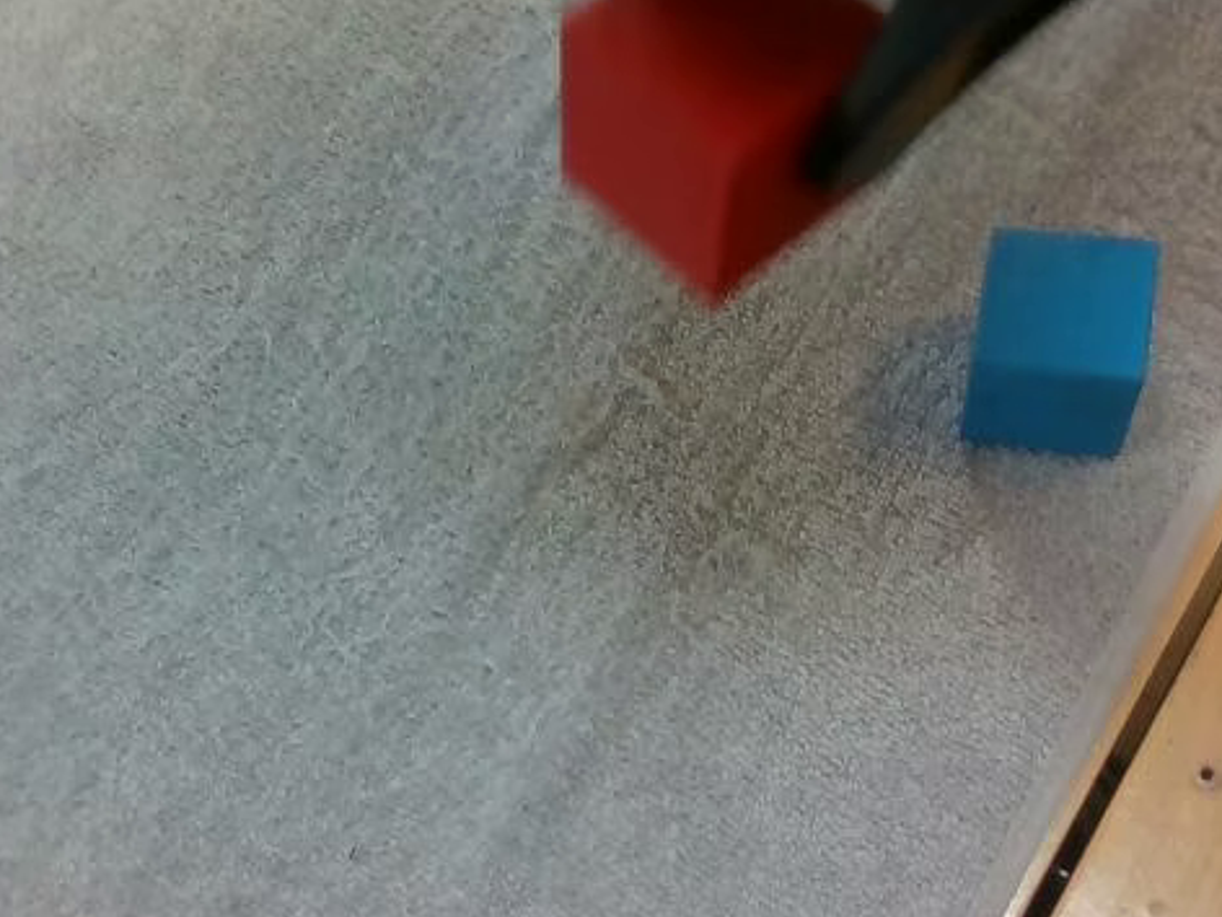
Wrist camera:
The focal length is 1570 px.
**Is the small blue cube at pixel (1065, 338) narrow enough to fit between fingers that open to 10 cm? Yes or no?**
yes

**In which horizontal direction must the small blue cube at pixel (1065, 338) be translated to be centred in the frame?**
left

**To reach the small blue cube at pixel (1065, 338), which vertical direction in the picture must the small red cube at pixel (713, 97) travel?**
down

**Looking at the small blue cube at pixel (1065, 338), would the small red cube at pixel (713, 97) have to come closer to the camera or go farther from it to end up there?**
farther

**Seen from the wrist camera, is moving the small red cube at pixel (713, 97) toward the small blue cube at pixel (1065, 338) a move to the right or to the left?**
right

